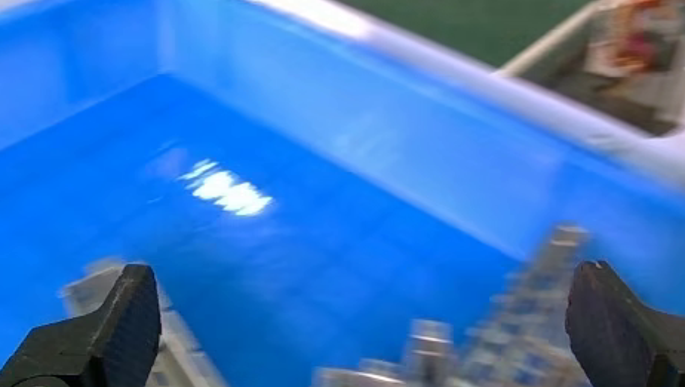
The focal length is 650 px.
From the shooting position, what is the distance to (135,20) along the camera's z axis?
0.416 m

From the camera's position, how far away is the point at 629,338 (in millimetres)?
127

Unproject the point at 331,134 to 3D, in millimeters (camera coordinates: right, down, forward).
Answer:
(-7, -35, 392)

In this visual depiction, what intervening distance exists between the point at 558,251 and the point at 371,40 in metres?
0.242

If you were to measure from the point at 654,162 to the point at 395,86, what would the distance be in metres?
0.181

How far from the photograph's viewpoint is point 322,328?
11.64 inches

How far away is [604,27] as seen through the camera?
1.208 metres

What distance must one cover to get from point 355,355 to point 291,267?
60 mm

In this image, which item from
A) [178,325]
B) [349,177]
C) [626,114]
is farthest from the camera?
[626,114]

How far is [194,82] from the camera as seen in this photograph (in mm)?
441

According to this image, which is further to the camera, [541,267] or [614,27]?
[614,27]

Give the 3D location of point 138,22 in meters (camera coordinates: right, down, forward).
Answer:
(-0.131, -0.108, 0.418)

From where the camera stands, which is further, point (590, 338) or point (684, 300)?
point (684, 300)

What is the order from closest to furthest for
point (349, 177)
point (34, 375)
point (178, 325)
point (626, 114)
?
point (34, 375), point (178, 325), point (349, 177), point (626, 114)

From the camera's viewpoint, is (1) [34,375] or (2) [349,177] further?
(2) [349,177]

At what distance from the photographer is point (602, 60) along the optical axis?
1.208 m

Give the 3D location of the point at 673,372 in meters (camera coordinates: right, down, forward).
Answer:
(0.058, 0.032, 0.112)

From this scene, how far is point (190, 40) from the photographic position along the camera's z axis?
0.427 m

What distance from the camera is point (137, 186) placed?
1.171 feet

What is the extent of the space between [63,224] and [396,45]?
26.4 cm

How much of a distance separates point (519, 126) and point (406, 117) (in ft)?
0.205

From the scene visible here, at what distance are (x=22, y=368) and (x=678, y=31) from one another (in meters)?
1.191

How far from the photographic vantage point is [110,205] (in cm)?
34.3
